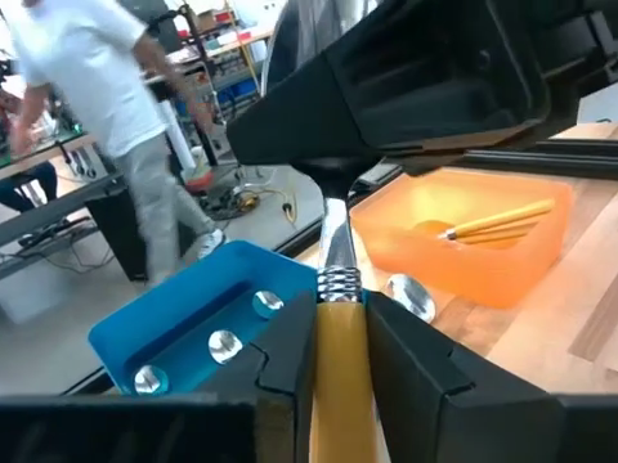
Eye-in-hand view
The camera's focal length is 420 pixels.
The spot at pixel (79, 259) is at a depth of 2.93 m.
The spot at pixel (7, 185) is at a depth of 2.64 m.
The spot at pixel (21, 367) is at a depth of 2.02 m.
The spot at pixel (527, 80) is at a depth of 0.10 m.
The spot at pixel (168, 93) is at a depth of 3.19 m.
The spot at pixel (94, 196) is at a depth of 2.25 m.
